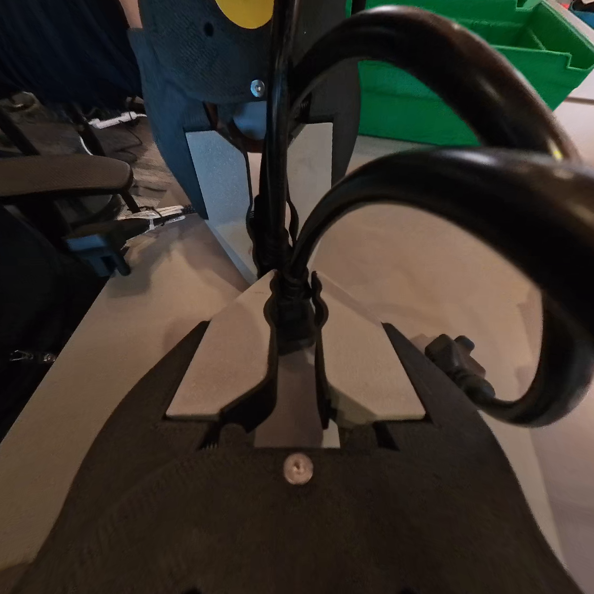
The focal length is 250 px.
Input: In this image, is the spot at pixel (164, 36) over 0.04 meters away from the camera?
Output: Yes
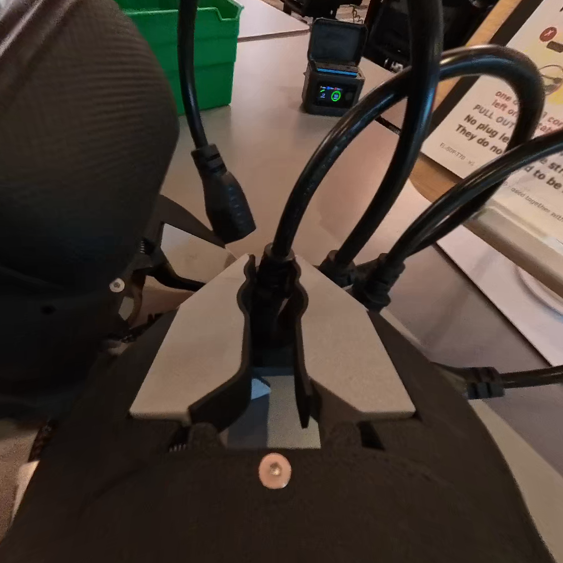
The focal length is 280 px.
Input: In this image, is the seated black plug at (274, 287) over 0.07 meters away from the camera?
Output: Yes
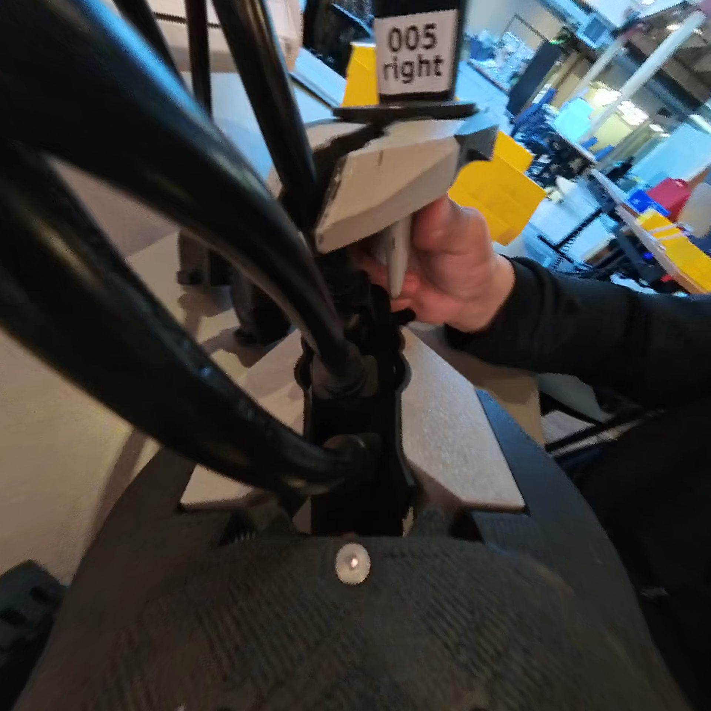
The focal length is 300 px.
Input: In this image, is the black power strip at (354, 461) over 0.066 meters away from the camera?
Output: Yes
